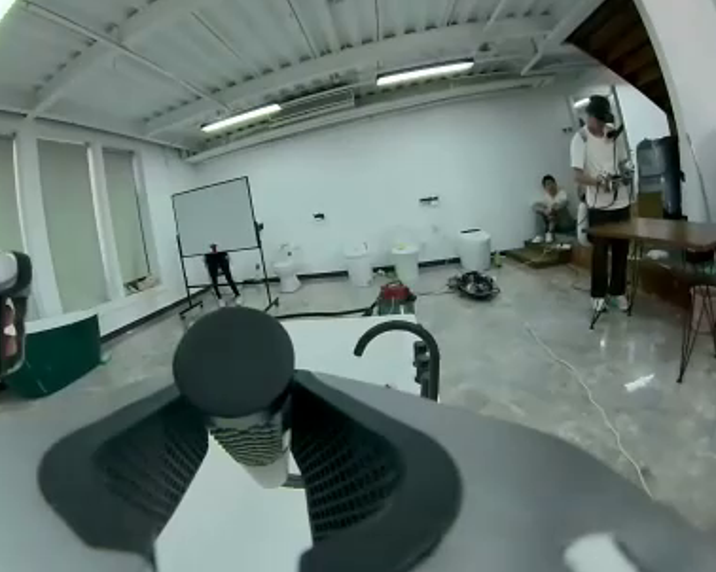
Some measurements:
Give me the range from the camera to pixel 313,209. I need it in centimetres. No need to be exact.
491 centimetres.

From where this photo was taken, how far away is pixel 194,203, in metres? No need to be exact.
3.38 metres.

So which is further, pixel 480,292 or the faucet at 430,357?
Pixel 480,292.

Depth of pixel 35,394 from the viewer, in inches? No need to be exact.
57 inches.

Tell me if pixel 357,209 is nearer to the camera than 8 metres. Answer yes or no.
Yes.

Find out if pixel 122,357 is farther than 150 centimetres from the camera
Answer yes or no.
Yes.

